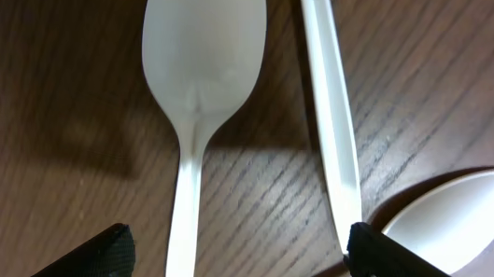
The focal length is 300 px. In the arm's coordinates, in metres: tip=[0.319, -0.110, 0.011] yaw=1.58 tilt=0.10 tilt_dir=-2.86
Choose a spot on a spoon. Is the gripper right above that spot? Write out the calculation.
Spoon: pixel (205, 14)
Spot straight below the gripper: (237, 207)
Offset right in the image: about -0.009 m
Offset up in the image: about 0.069 m
Image right, in the arm's axes = (cos(yaw), sin(yaw)) = (cos(1.58), sin(1.58)) = (-0.009, 1.000)
Image up, in the arm's axes = (-sin(yaw), cos(yaw)) = (-1.000, -0.009)
Move = offset right * image right + offset up * image up = -0.009 * (-0.009, 1.000) + 0.069 * (-1.000, -0.009) = (-0.069, -0.010) m
Target = tip + move = (0.319, -0.110) + (-0.069, -0.010) = (0.250, -0.120) m
Length of the move = sqrt((-0.069)^2 + (-0.010)^2) = 0.070 m
Lined up (within 0.02 m)? 0.070 >= 0.02, so no
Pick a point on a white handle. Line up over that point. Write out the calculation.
White handle: pixel (330, 93)
Spot straight below the gripper: (237, 207)
Offset right in the image: about 0.030 m
Offset up in the image: about 0.045 m
Image right, in the arm's axes = (cos(yaw), sin(yaw)) = (cos(1.58), sin(1.58)) = (-0.009, 1.000)
Image up, in the arm's axes = (-sin(yaw), cos(yaw)) = (-1.000, -0.009)
Move = offset right * image right + offset up * image up = 0.030 * (-0.009, 1.000) + 0.045 * (-1.000, -0.009) = (-0.045, 0.030) m
Target = tip + move = (0.319, -0.110) + (-0.045, 0.030) = (0.274, -0.080) m
Length of the move = sqrt((-0.045)^2 + 0.030^2) = 0.054 m
Lined up to begin with (within 0.02 m)? 0.054 >= 0.02, so no
